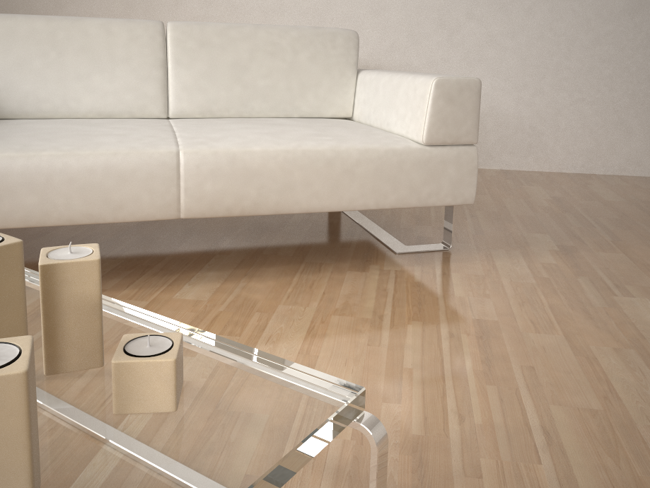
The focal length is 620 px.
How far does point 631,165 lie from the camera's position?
347 centimetres

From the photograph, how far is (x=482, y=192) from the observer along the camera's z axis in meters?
2.97

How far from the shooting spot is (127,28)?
2078 millimetres

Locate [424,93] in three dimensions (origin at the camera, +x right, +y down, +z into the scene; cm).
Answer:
(29, -44, 177)

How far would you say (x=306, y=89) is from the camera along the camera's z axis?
2.26m

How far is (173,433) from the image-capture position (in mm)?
657

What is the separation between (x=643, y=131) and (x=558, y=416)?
110 inches

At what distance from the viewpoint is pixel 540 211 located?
263cm

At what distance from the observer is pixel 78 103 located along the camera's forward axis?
2.04 meters

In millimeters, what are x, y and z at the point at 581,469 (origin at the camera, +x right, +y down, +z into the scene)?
(402, 348, 1026)

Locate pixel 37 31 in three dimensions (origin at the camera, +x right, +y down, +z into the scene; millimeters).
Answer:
(-960, -704, 1994)

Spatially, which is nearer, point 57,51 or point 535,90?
point 57,51

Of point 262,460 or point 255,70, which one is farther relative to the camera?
point 255,70

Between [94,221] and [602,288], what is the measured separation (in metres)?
1.40

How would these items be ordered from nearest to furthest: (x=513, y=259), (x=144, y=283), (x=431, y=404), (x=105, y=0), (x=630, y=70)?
(x=431, y=404), (x=144, y=283), (x=513, y=259), (x=630, y=70), (x=105, y=0)

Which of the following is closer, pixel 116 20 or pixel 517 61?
pixel 116 20

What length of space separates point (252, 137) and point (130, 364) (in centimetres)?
115

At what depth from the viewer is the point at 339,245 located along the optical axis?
6.92 feet

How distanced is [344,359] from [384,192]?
1.99 ft

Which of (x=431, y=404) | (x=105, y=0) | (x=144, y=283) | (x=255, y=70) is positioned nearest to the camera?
(x=431, y=404)

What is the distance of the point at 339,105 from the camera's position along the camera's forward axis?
7.55 feet

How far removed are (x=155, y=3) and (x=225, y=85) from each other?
1796 millimetres

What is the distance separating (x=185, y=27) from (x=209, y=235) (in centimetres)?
75
